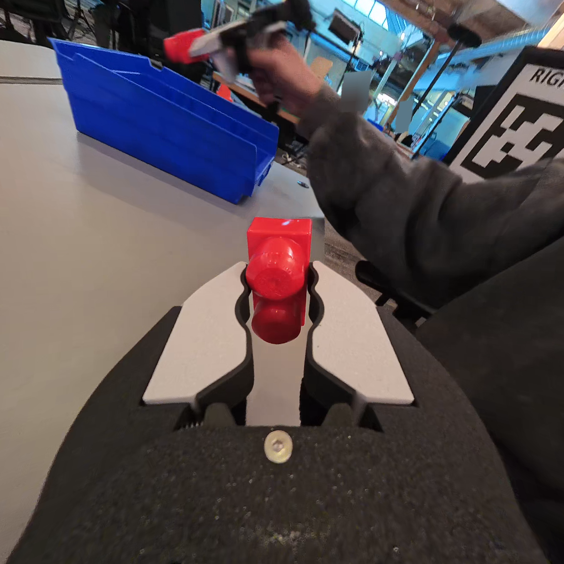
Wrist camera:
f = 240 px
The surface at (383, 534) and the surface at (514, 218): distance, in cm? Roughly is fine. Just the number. 41
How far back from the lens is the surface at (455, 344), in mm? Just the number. 310
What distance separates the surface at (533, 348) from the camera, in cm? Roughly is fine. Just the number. 25
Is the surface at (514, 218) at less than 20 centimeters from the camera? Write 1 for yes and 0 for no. 0
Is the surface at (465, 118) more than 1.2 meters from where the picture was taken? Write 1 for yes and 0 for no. 1
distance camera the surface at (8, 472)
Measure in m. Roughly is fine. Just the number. 0.12
